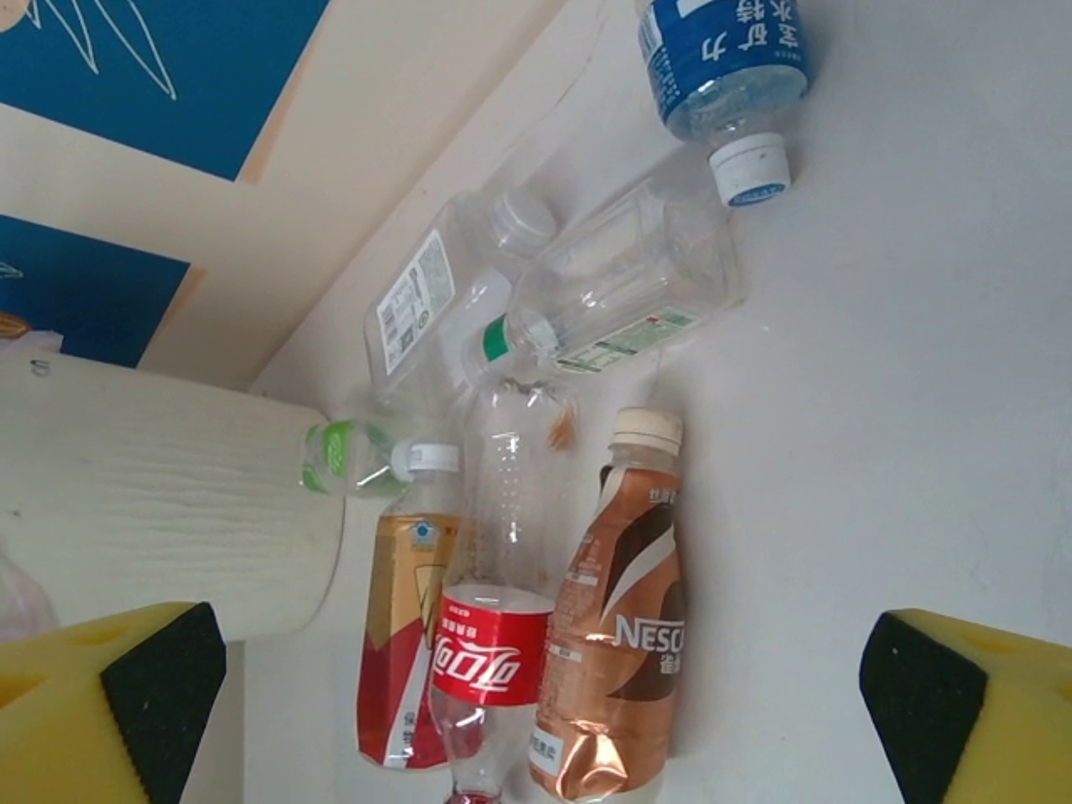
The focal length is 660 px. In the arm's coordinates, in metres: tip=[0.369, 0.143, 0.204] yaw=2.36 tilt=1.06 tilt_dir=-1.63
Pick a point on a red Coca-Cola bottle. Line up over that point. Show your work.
Red Coca-Cola bottle: pixel (520, 426)
Where the gripper would land: (980, 600)
Error right in the image ≈ -0.200 m
Error up in the image ≈ 0.086 m
Image right, in the arm's axes = (cos(yaw), sin(yaw)) = (cos(2.36), sin(2.36)) = (-0.710, 0.704)
Image up, in the arm's axes = (-sin(yaw), cos(yaw)) = (-0.704, -0.710)
Move = error right × image right + error up × image up = -0.200 × (-0.710, 0.704) + 0.086 × (-0.704, -0.710) = (0.081, -0.202) m
New position = tip + move = (0.369, 0.143) + (0.081, -0.202) = (0.450, -0.059) m
Distance to move = √(0.081² + (-0.202)²) = 0.218 m
Lined up already (within 0.02 m)? 0.218 ≥ 0.02, so no
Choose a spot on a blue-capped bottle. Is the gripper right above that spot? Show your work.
Blue-capped bottle: pixel (727, 59)
Where the gripper would land: (980, 600)
Error right in the image ≈ -0.043 m
Error up in the image ≈ 0.207 m
Image right, in the arm's axes = (cos(yaw), sin(yaw)) = (cos(2.36), sin(2.36)) = (-0.710, 0.704)
Image up, in the arm's axes = (-sin(yaw), cos(yaw)) = (-0.704, -0.710)
Move = error right × image right + error up × image up = -0.043 × (-0.710, 0.704) + 0.207 × (-0.704, -0.710) = (-0.115, -0.177) m
New position = tip + move = (0.369, 0.143) + (-0.115, -0.177) = (0.254, -0.034) m
Distance to move = √((-0.115)² + (-0.177)²) = 0.211 m
Lined up (within 0.02 m)? 0.211 ≥ 0.02, so no
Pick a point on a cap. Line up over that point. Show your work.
Cap: pixel (749, 166)
Where the gripper would land: (980, 600)
Error right in the image ≈ -0.052 m
Error up in the image ≈ 0.173 m
Image right, in the arm's axes = (cos(yaw), sin(yaw)) = (cos(2.36), sin(2.36)) = (-0.710, 0.704)
Image up, in the arm's axes = (-sin(yaw), cos(yaw)) = (-0.704, -0.710)
Move = error right × image right + error up × image up = -0.052 × (-0.710, 0.704) + 0.173 × (-0.704, -0.710) = (-0.085, -0.159) m
New position = tip + move = (0.369, 0.143) + (-0.085, -0.159) = (0.284, -0.016) m
Distance to move = √((-0.085)² + (-0.159)²) = 0.180 m
Lined up already (within 0.02 m)? 0.180 ≥ 0.02, so no
